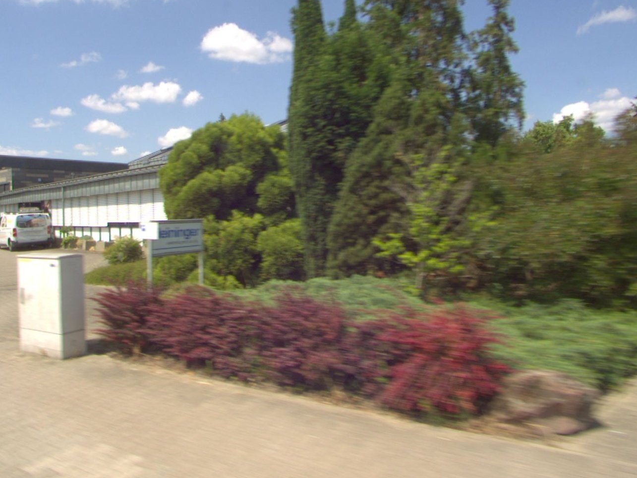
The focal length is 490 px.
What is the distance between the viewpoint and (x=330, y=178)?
8166 millimetres

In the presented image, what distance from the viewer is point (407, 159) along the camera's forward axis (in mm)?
6812

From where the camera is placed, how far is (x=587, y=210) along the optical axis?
6.00m

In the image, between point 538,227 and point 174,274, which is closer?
point 538,227

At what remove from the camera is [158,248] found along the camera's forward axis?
21.5 feet

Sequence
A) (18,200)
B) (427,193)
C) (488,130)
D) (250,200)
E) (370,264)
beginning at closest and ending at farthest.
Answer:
1. (427,193)
2. (370,264)
3. (250,200)
4. (488,130)
5. (18,200)

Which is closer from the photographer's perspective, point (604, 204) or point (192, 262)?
point (604, 204)

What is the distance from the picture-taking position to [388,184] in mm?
7001

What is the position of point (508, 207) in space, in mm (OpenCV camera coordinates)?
(2424, -398, 6552)

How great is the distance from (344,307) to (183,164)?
5430 millimetres

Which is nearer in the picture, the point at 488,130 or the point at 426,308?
the point at 426,308

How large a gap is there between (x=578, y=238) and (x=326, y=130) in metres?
3.88

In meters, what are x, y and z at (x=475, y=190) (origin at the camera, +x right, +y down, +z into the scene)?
(2.07, -0.62, 6.74)

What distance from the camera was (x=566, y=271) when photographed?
20.8 ft

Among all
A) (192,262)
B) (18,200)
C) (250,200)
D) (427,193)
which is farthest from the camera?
(18,200)

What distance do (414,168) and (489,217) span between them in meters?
1.11

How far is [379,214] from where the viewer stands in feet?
23.9

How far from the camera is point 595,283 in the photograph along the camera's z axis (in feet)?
19.8

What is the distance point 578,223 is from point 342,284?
3.03m

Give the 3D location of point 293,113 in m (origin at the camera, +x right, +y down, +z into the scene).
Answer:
(-0.41, -1.96, 7.84)

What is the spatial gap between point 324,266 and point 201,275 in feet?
7.88

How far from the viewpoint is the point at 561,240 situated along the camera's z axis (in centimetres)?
593

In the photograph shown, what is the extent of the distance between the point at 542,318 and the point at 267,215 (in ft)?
18.6
